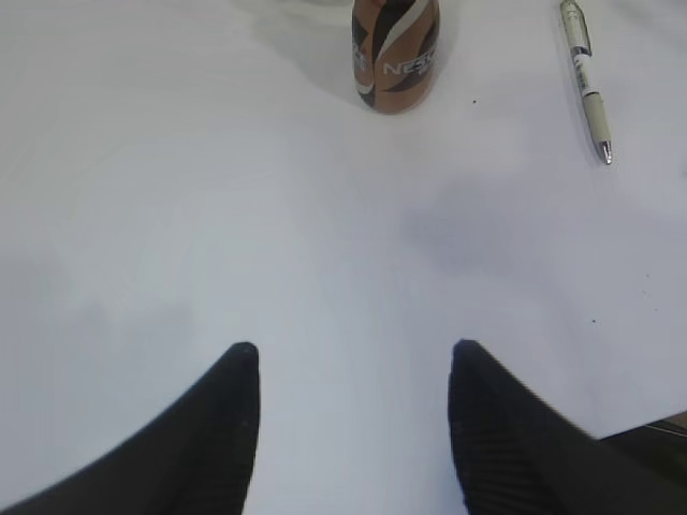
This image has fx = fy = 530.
In camera coordinates, the spot at x=400, y=26 has a depth of 31 cm.
In camera coordinates, the spot at x=569, y=415 has a depth of 34 cm.
In camera coordinates, the spot at x=648, y=319 has a depth of 36 cm.
